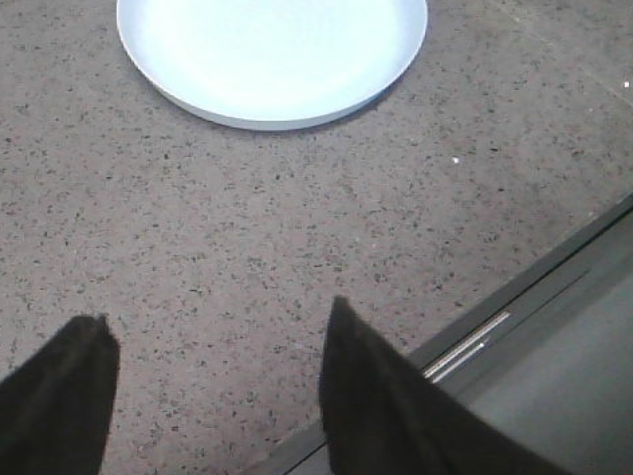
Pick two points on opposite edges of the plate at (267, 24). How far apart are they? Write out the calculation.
Actual size ≈ 18.0 cm
Edges: (118, 25), (425, 25)
Size in pixels = 425 − 118 = 307 px
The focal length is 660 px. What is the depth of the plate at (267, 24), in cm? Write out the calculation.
Depth = focal length × actual size ÷ size in pixels = 660 × 18.0 ÷ 307 = 38.7 cm
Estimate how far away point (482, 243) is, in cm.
32.8
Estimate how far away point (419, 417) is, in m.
0.09
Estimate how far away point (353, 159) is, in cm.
35.6
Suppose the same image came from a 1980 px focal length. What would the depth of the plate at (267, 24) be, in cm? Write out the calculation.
Depth = focal length × actual size ÷ size in pixels = 1980 × 18.0 ÷ 307 = 116.1 cm
